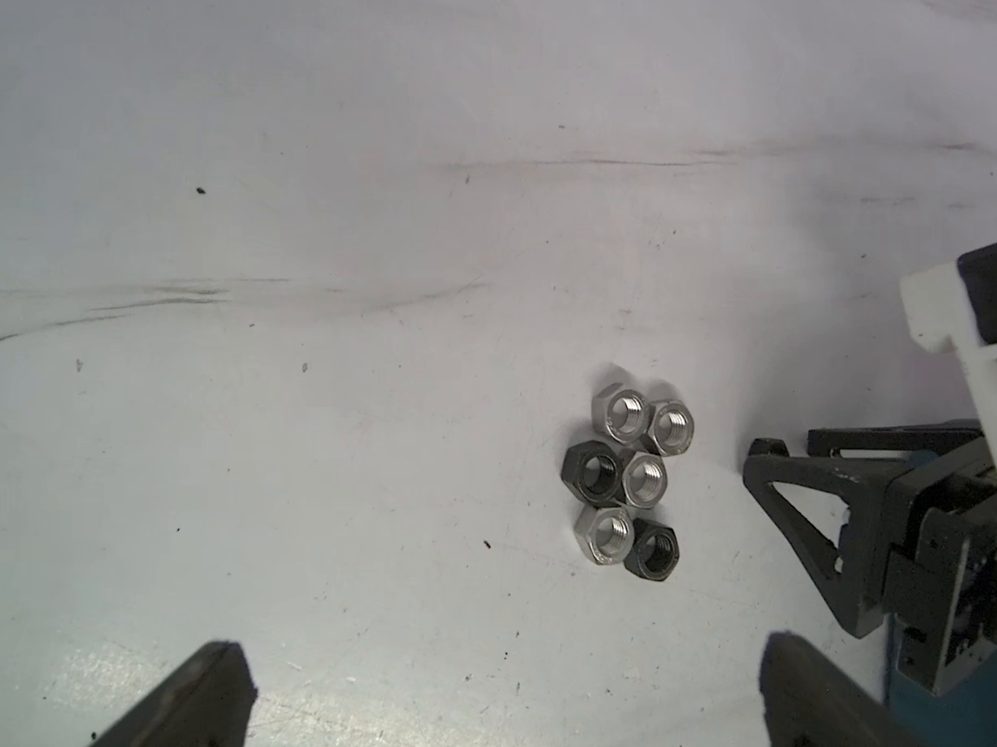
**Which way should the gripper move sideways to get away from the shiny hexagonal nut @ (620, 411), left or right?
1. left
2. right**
1

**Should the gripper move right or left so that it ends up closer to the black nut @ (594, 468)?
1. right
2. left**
1

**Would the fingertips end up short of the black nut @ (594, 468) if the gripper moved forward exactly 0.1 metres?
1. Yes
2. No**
1

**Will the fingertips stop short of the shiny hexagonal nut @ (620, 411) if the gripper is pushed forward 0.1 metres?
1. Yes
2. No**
1

